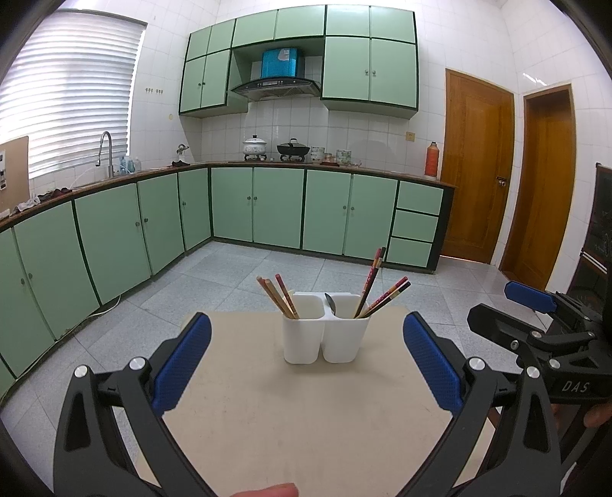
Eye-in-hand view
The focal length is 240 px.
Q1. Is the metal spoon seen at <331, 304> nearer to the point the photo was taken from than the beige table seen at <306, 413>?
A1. nope

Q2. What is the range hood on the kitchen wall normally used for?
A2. It draws away smoke, steam and cooking smells from the stove.

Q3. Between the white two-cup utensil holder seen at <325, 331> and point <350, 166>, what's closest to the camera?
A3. the white two-cup utensil holder seen at <325, 331>

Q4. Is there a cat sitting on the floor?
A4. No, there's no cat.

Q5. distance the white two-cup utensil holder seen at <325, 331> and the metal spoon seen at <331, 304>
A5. 0.05 meters

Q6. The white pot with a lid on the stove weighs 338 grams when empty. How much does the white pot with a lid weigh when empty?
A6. 338 grams

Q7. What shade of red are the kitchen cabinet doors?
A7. They aren't red; they're light green.

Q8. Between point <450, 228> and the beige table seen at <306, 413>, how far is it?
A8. 2.46 meters

